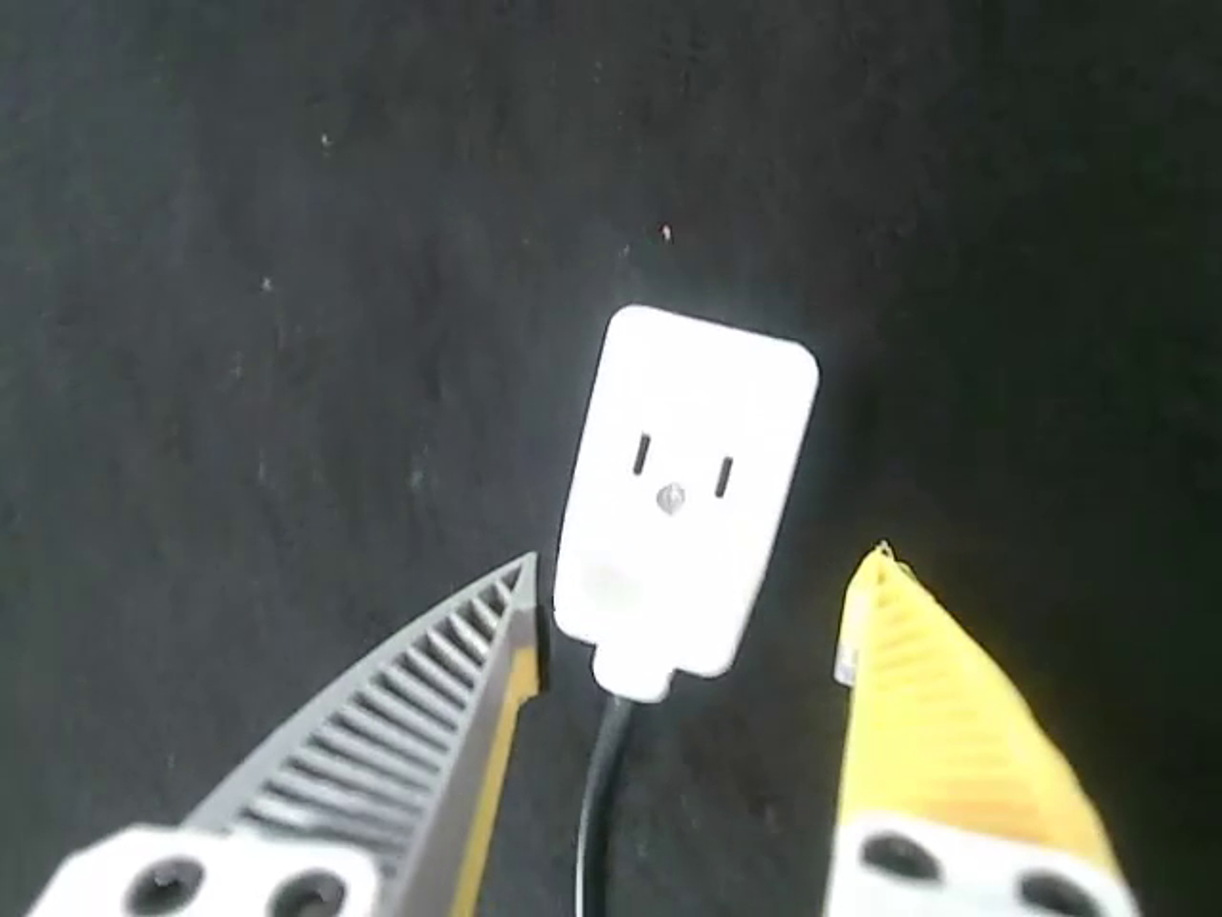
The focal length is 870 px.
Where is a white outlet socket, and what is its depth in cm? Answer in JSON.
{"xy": [686, 490], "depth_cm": 12.5}
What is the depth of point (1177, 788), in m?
0.136
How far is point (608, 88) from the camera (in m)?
0.145
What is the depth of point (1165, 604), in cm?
13.5
